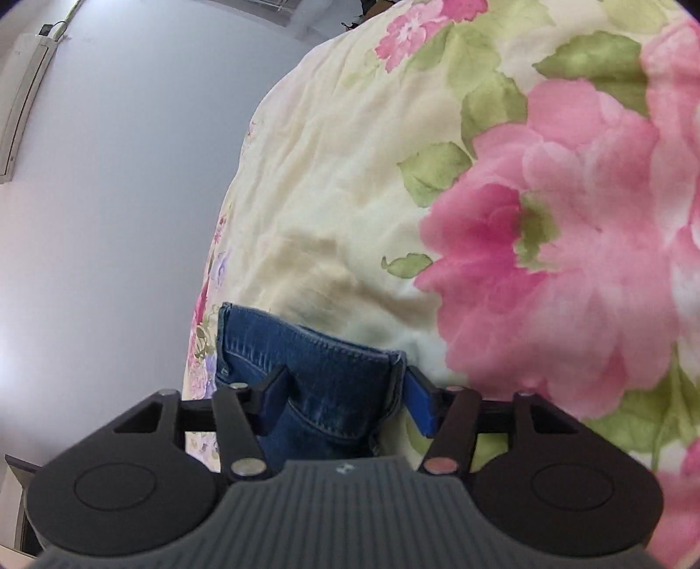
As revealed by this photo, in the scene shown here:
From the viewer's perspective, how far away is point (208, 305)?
1.899 feet

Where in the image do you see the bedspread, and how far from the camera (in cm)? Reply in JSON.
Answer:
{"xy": [546, 244], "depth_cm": 10.4}

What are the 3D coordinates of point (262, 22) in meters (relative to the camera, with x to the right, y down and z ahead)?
(-0.476, -1.549, 1.344)

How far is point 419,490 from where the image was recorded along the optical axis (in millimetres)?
49

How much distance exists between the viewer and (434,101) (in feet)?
0.498

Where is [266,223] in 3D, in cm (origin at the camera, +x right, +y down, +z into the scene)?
(-9.8, -8.6, 38.9)

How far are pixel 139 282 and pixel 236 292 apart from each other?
1.566 meters

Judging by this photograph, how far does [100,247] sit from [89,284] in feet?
0.776

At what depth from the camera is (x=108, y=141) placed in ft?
4.140

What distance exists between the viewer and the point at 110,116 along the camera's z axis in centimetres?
121.1

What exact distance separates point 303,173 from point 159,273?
1.680 meters

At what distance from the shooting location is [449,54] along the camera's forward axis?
137mm

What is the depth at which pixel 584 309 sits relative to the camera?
0.281 ft

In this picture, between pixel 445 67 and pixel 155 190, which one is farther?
pixel 155 190

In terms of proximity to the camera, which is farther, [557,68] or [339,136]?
[339,136]

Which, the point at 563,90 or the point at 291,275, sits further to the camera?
the point at 291,275

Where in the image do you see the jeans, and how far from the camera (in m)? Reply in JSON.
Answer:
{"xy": [315, 358], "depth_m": 0.138}

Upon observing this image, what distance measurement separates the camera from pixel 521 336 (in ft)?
0.347

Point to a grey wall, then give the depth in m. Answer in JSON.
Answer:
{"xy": [109, 197], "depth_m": 1.378}

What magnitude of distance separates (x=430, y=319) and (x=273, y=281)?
22.6cm
